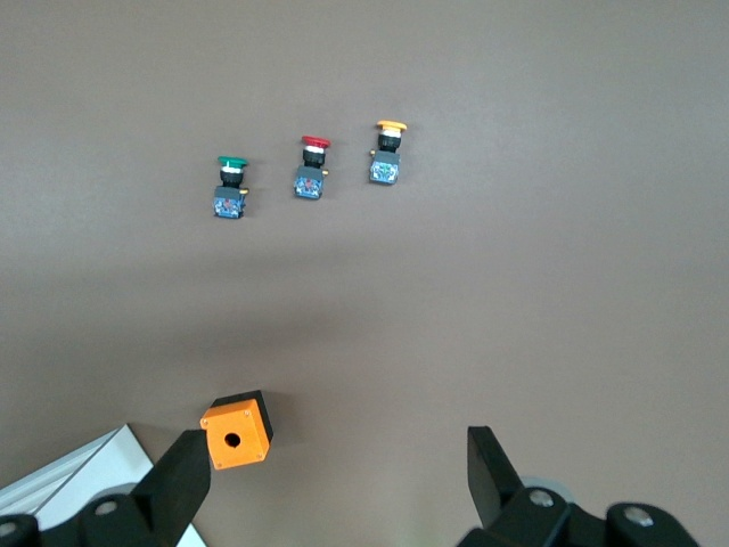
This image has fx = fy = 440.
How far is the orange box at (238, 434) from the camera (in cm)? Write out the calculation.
Actual span: about 9.7 cm
Edge pixels: (228, 397), (246, 464)
Span in pixels = sqrt((246 - 228)^2 + (464 - 397)^2) = 69 px
Distance = focal length * actual span / span in pixels = 440 * 9.7 / 69 = 61.9 cm
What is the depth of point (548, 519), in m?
0.097
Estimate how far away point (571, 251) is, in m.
0.618
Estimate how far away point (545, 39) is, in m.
0.565
